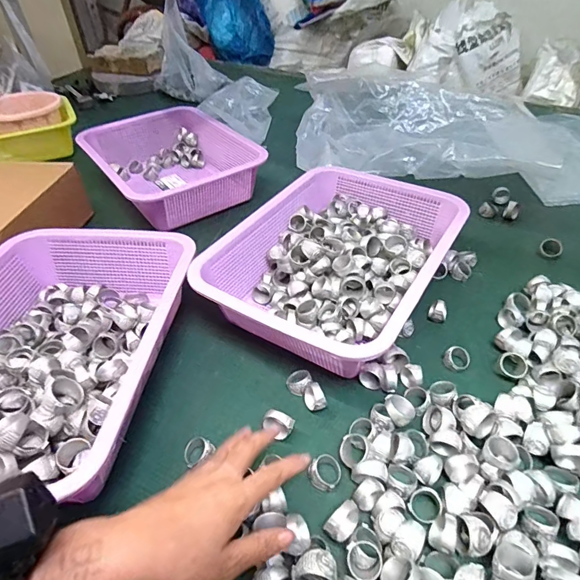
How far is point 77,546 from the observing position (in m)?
0.221

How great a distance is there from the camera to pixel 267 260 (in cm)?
52.2

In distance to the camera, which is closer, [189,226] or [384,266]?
[384,266]

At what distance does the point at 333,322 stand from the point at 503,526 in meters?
0.221

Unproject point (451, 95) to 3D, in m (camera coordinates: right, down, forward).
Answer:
(0.328, -0.397, 0.841)

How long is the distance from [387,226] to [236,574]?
0.398 metres

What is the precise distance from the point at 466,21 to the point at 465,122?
0.854 meters

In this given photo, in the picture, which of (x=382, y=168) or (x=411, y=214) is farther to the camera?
(x=382, y=168)

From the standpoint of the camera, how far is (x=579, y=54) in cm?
150.8

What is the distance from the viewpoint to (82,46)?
2366mm

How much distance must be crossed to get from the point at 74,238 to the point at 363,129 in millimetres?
604

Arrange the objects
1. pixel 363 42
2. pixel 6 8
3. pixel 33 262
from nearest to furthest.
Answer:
pixel 33 262
pixel 6 8
pixel 363 42

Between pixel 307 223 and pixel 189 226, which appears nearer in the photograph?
pixel 307 223

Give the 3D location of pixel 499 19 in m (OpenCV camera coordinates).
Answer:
(0.715, -0.925, 1.412)

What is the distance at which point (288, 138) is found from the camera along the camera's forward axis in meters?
0.879

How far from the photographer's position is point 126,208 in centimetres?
76.4

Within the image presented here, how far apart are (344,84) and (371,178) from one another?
392 mm

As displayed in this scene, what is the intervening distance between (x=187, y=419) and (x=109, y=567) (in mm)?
172

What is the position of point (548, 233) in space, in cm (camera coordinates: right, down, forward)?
(36.9, -8.1, 58.9)

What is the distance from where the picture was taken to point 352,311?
0.460m

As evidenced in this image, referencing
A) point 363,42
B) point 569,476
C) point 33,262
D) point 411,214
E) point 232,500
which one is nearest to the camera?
point 232,500

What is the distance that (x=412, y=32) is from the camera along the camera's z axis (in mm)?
1520

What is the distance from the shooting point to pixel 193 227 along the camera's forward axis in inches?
24.79
